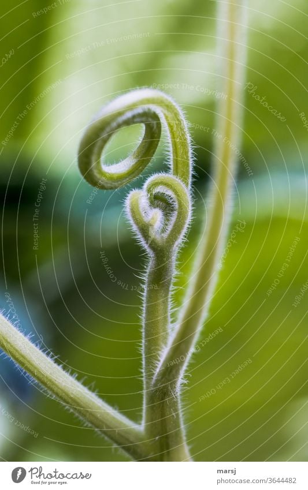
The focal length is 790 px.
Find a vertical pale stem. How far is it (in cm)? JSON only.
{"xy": [153, 350], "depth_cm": 8.8}
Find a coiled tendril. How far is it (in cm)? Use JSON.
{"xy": [148, 221], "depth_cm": 8.9}
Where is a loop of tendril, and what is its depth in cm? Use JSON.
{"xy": [145, 150], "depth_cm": 9.3}
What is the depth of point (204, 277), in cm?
8.9
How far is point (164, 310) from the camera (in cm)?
8.7
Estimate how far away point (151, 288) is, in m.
0.09
